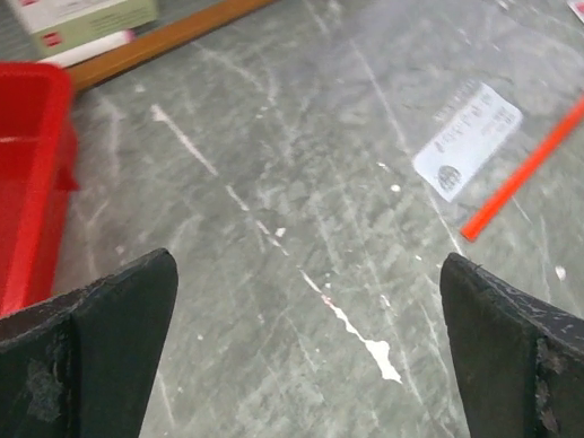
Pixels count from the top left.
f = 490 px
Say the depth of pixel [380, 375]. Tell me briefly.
Pixel [380, 375] has a depth from the camera of 36.5 centimeters.
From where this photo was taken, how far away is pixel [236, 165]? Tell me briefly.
Seen from the camera, pixel [236, 165] lies at a depth of 43.9 centimeters.
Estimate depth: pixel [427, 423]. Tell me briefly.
Relative to the camera, pixel [427, 423] sits at a depth of 35.1 centimeters.
